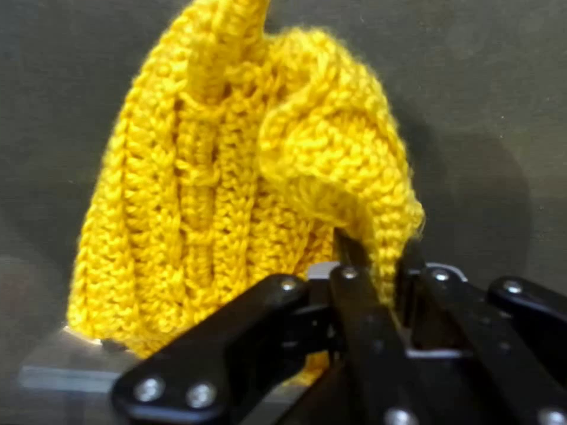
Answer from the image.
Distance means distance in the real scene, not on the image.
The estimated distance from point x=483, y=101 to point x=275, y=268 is 127mm.
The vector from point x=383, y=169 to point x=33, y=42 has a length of 177mm.
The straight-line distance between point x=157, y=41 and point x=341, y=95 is 110mm.
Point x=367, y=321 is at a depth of 97mm.
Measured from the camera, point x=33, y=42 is 207mm away.
